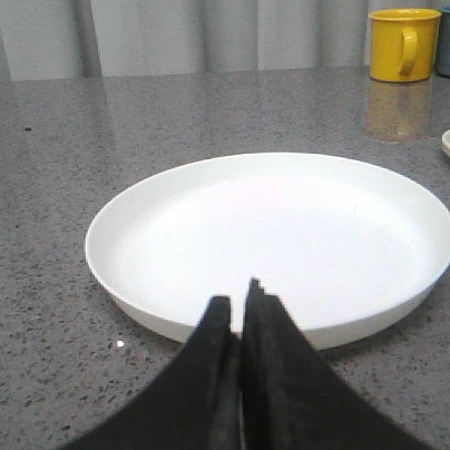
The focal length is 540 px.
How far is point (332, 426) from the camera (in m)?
0.069
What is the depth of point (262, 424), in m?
0.084
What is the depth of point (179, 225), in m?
0.322
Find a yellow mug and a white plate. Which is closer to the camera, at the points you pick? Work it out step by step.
Yellow mug: at (403, 45), depth ≈ 56.8 cm
White plate: at (341, 236), depth ≈ 29.8 cm
Comparison: 29.8 < 56.8
Answer: white plate
